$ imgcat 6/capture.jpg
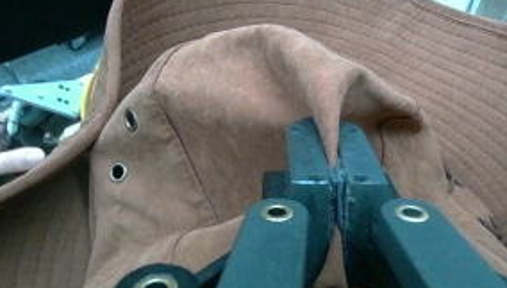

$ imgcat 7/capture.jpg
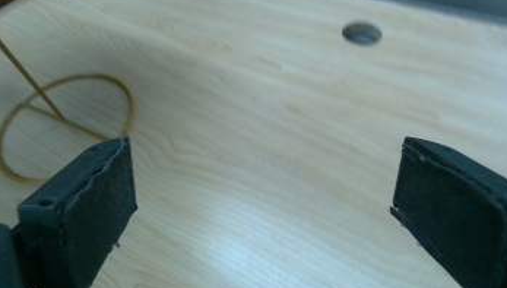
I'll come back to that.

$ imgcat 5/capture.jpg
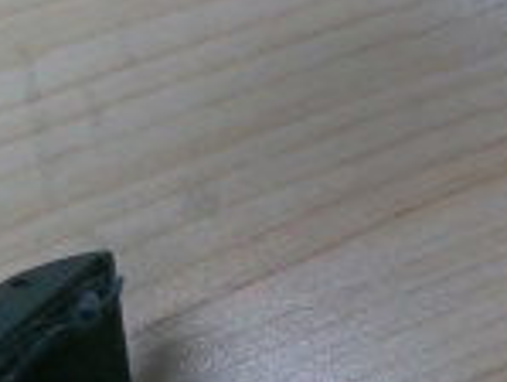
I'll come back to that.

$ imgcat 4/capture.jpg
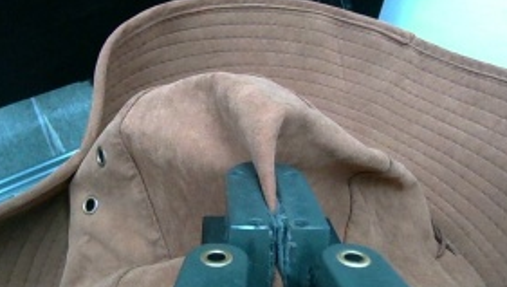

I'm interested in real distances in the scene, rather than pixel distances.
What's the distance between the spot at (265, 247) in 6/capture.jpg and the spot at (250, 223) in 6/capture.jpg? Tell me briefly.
Close to 0.7 centimeters.

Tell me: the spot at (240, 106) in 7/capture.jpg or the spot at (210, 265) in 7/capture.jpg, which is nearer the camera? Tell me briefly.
The closer one is the spot at (210, 265) in 7/capture.jpg.

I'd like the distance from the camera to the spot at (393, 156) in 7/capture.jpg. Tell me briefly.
It's roughly 30.3 centimeters from the lens.

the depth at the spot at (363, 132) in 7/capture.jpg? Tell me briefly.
Roughly 31.9 centimeters from the viewpoint.

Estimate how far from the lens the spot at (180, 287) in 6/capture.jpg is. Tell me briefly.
The depth is 6.1 centimeters.

